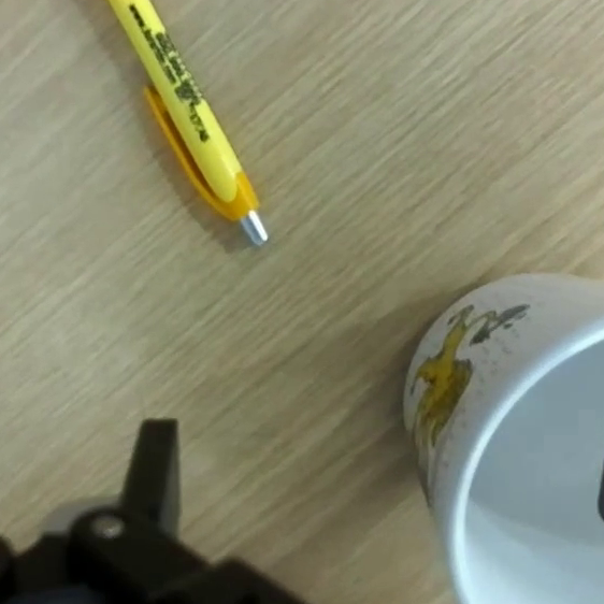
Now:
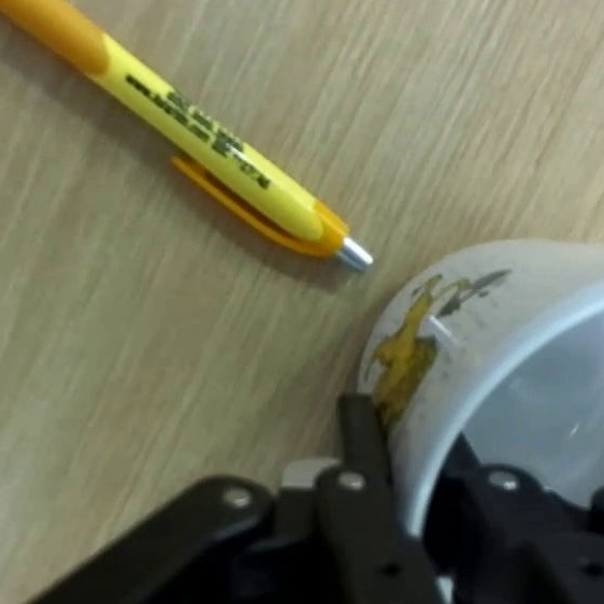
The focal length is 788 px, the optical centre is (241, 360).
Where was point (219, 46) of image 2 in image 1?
[219, 17]
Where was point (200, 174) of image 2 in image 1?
[159, 109]
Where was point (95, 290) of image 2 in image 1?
[40, 163]
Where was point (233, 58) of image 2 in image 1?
[226, 31]
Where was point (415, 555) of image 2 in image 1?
on the gripper
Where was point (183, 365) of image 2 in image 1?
[85, 256]
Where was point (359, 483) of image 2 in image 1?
on the gripper
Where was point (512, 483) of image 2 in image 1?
on the gripper
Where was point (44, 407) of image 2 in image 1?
out of view
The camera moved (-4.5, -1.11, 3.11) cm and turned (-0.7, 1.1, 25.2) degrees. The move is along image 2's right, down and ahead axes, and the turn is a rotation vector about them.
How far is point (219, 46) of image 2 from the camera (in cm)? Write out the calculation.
In image 1: (219, 17)
Lens distortion: small
Corrected for the turn = (219, 17) rotated by (0.7, -1.1, -25.2) degrees = (57, 51)
Shift in x = 57 − 219 = -162 px
Pixels from centre = 57 − 241 = -184 px
Depth = (focal length × move right − pixels from centre × move ahead) ÷ shift = (788 × (-4.5) − (-184) × 3.11) ÷ (-162) = (-3546 − (-572.24)) ÷ (-162) = -2973.76 ÷ (-162) = 18.4 cm
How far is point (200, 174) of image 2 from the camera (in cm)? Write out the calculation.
In image 1: (159, 109)
Lens distortion: small
Corrected for the turn = (159, 109) rotated by (0.7, -1.1, -25.2) degrees = (42, 160)
Shift in x = 42 − 200 = -158 px
Pixels from centre = 42 − 241 = -199 px
Depth = (focal length × move right − pixels from centre × move ahead) ÷ shift = (788 × (-4.5) − (-199) × 3.11) ÷ (-158) = (-3546 − (-618.89)) ÷ (-158) = -2927.11 ÷ (-158) = 18.5 cm
